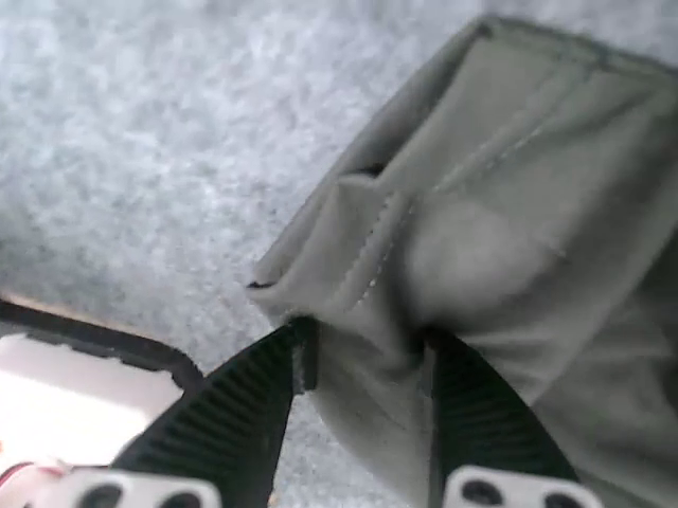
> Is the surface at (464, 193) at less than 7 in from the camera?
yes
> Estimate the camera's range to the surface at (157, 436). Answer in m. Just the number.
0.086
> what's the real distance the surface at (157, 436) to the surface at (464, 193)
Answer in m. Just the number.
0.073
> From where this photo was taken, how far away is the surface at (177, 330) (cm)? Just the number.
13.2
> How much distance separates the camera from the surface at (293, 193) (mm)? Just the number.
101
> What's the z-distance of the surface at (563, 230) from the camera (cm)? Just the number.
9.3
